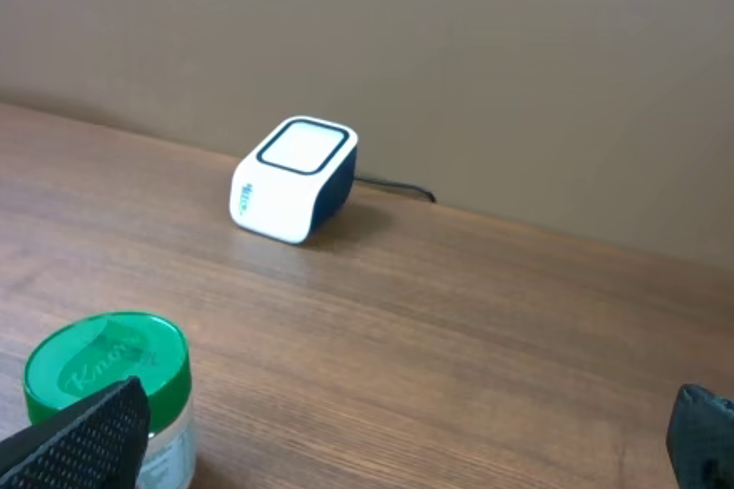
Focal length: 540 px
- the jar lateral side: Left
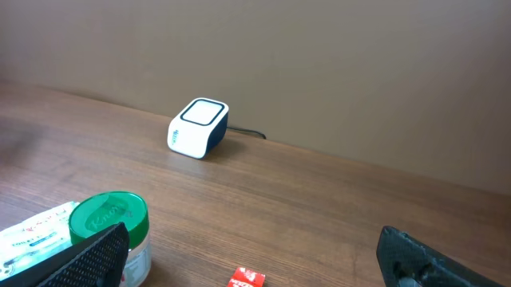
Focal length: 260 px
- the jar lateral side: Left
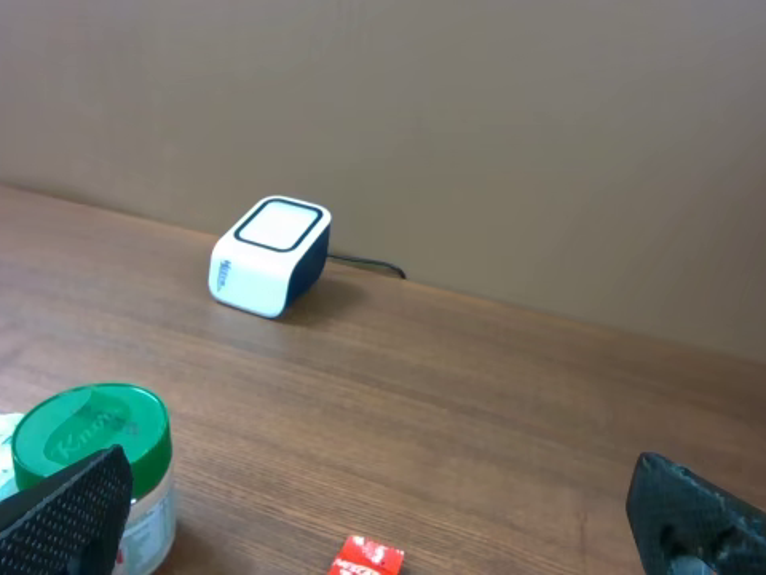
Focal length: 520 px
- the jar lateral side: Left
